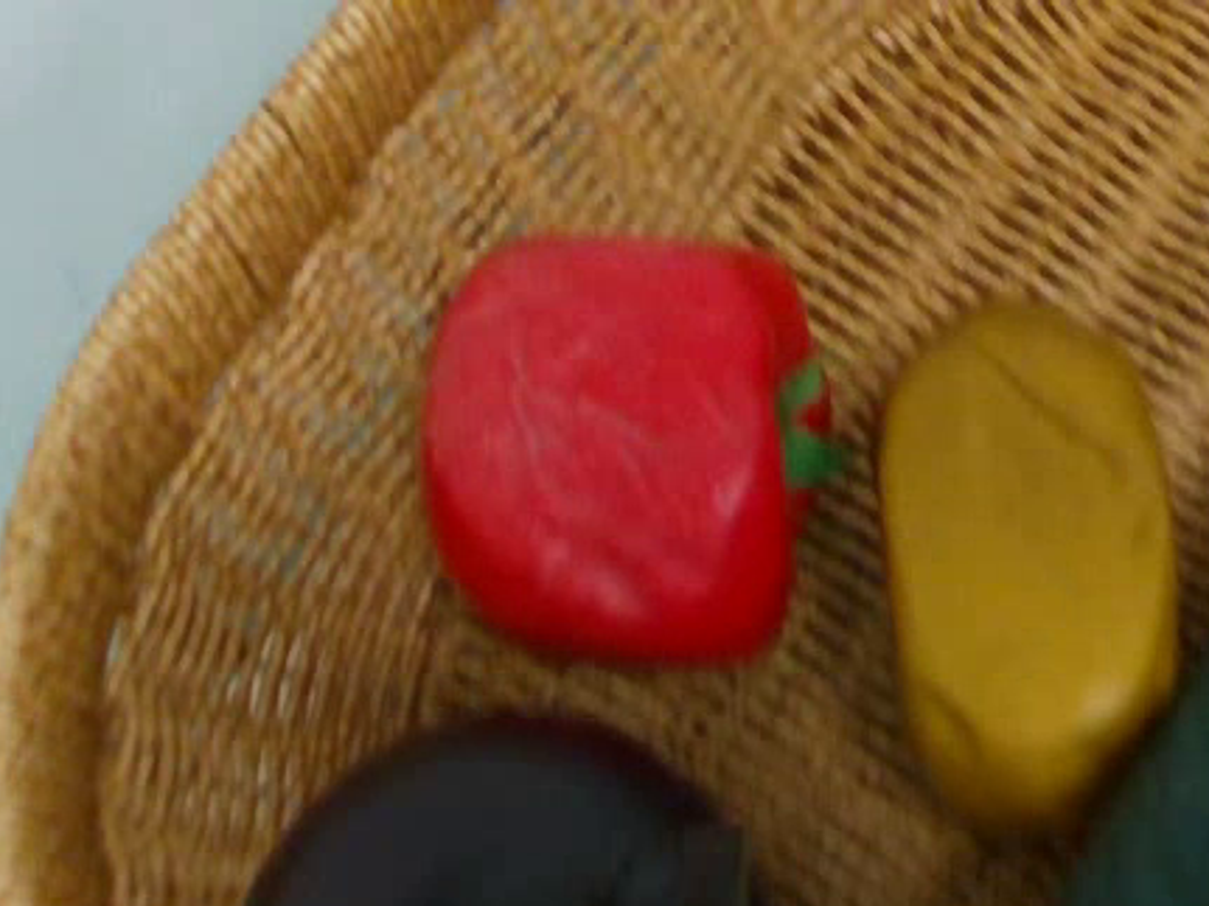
The yellow-brown potato, length end to end?
0.088 m

Give your best guess for how wide the red pepper is.
0.071 m

how wide the yellow-brown potato is?
0.047 m

How far into the scene is the yellow-brown potato, counting from the camera?
0.274 m

Along the viewing direction, how far away is the dark purple round fruit?
0.250 m

What distance separates the red pepper from the camera?
0.269 m

